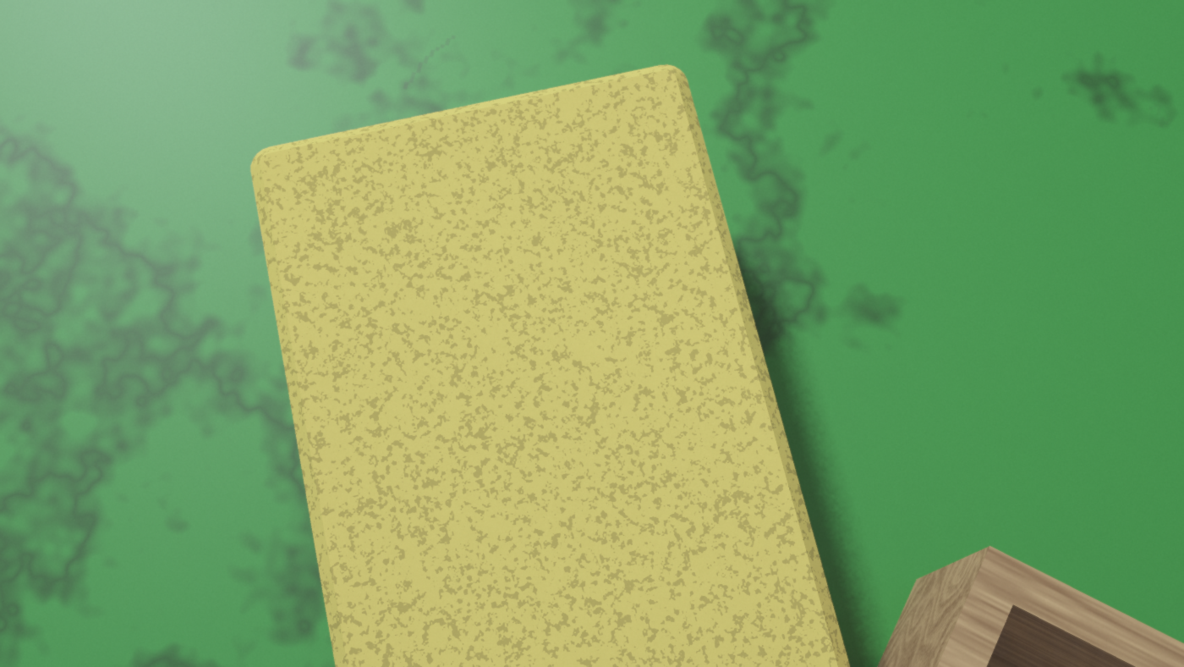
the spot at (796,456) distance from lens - 23 centimetres
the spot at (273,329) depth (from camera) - 24 centimetres
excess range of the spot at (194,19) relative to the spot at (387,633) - 7 centimetres
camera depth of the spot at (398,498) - 19 centimetres
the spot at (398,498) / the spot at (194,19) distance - 12 centimetres
